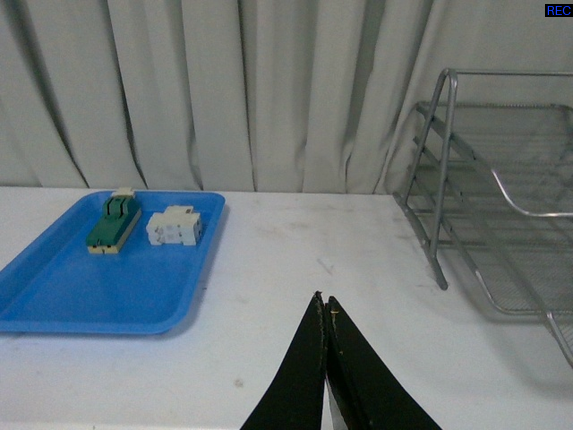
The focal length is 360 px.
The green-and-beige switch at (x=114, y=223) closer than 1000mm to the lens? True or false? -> true
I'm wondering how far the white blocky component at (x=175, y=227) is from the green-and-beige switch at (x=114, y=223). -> 104mm
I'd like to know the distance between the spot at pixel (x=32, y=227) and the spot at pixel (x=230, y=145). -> 366mm
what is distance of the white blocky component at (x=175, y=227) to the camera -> 552mm
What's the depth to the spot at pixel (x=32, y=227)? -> 605mm
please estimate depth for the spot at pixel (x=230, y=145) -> 652mm
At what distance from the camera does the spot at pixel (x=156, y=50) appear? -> 550mm
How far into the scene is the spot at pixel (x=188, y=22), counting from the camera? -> 530mm
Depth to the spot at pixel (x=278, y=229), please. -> 614mm
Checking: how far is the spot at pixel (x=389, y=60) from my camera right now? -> 559mm
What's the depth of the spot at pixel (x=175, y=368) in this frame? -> 381mm
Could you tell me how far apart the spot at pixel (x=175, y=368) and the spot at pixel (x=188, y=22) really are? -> 478mm
